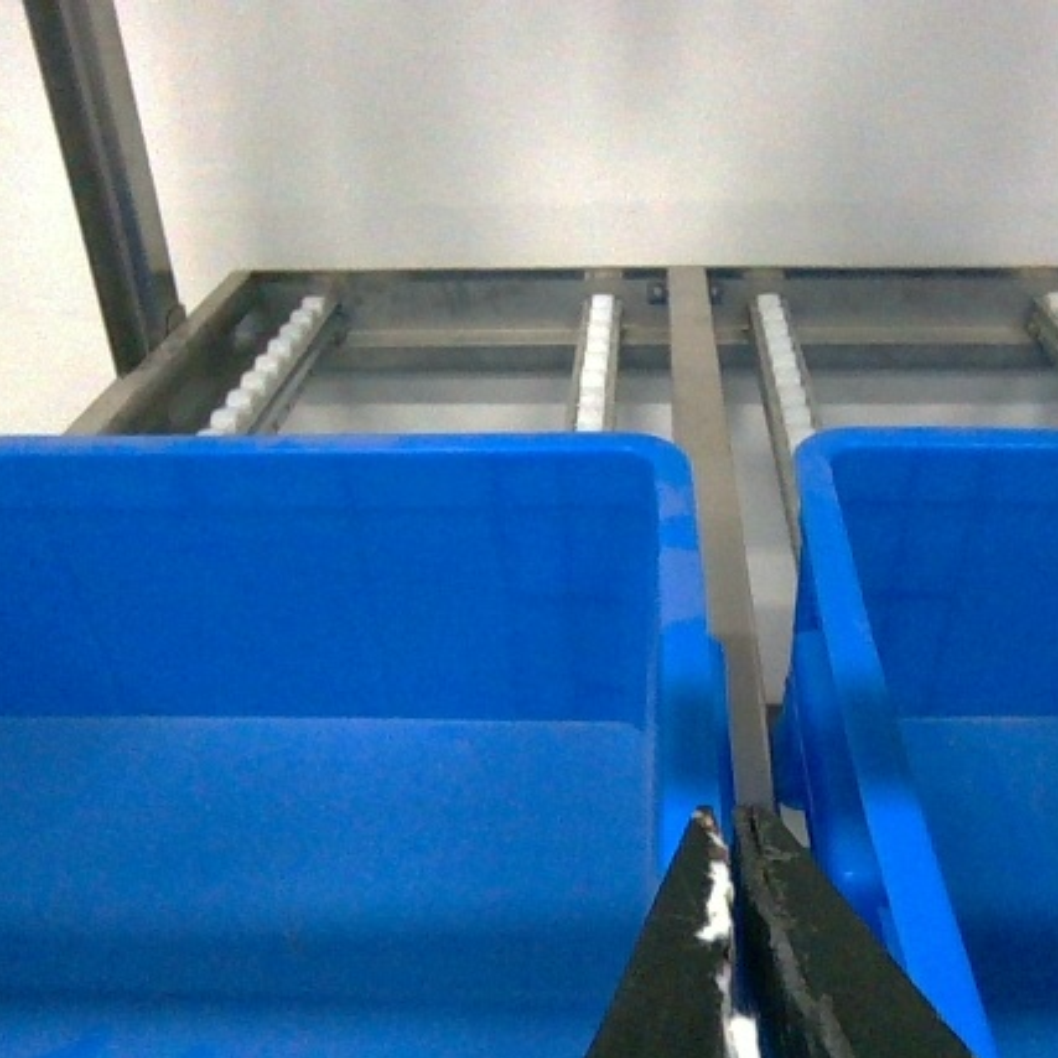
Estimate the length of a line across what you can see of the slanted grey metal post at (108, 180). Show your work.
Actual size ~ 6.5 cm
Edges: (72, 189), (149, 170)
Apparent size = sqrt((149 - 72)**2 + (189 - 170)**2) = 79 px
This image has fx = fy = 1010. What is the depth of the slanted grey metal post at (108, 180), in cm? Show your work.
Distance = focal length * actual size / apparent size = 1010 * 6.5 / 79 = 83.1 cm
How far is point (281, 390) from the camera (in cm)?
89.3
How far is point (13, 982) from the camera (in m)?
0.40
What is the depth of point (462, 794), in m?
0.46
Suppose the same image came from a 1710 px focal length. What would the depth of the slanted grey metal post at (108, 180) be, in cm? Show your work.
Distance = focal length * actual size / apparent size = 1710 * 6.5 / 79 = 140.7 cm
